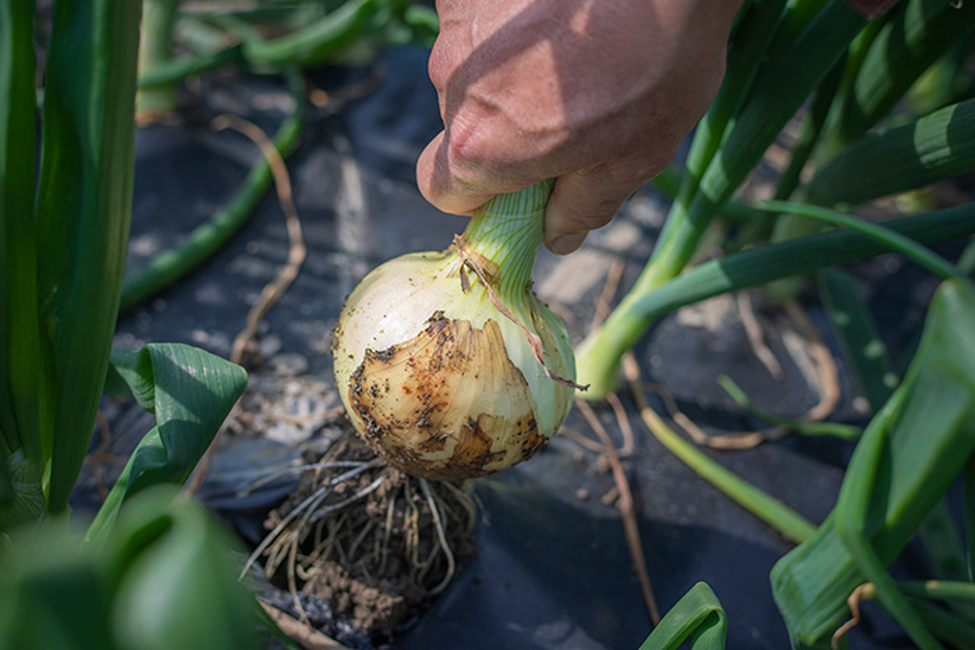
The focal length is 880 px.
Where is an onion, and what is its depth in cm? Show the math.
Pixel: (457, 351)
Endpoints: (410, 473), (529, 187)
Apparent span = sqrt((529 - 410)^2 + (473 - 187)^2) = 310 px
Real span ≈ 11.4 cm
Depth = focal length * real span / apparent span = 880 * 11.4 / 310 = 32.4 cm
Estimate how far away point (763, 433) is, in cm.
51.4
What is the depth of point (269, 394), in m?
0.470
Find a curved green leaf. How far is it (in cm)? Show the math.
Pixel: (178, 416)
Endpoints: (99, 542), (202, 351)
Apparent span = sqrt((202 - 99)^2 + (542 - 351)^2) = 217 px
Real span ≈ 7.2 cm
Depth = focal length * real span / apparent span = 880 * 7.2 / 217 = 29.2 cm
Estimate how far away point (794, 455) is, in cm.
51.0
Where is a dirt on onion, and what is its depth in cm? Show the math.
Pixel: (368, 537)
Endpoints: (265, 526), (474, 546)
Apparent span = sqrt((474 - 265)^2 + (546 - 526)^2) = 210 px
Real span ≈ 9.1 cm
Depth = focal length * real span / apparent span = 880 * 9.1 / 210 = 38.1 cm
